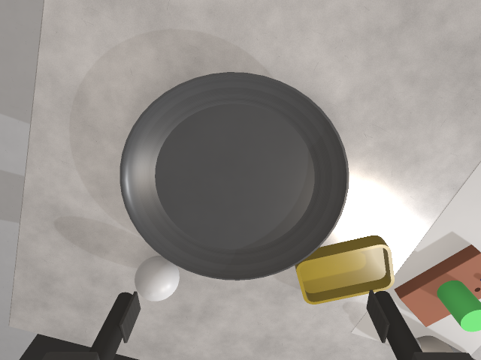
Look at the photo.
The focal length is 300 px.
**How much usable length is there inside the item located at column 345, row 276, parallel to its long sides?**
~4.5 inches

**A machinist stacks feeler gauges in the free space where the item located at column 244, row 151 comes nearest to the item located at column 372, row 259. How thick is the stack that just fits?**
~0.4 inches

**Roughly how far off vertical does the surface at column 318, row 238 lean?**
~47 degrees

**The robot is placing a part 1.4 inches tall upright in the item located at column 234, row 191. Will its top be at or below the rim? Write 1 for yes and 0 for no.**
0

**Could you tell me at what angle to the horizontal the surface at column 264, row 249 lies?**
~26 degrees

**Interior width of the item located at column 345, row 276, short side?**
~2.7 inches

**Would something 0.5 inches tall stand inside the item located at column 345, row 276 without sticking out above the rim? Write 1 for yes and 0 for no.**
1

